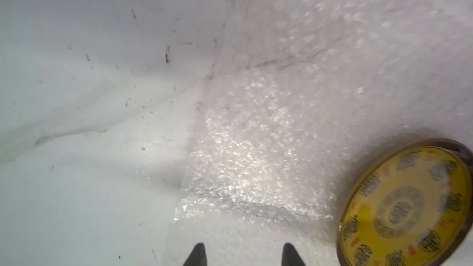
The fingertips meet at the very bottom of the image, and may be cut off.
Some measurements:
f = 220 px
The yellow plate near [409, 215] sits 0.196 meters from the gripper's fingertips.
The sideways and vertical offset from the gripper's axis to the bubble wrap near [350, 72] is 0.071 meters to the right and 0.054 meters up.
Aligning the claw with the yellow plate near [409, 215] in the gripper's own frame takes 0.156 meters to the right and 0.075 meters down.
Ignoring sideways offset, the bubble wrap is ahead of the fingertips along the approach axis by 0.090 meters.
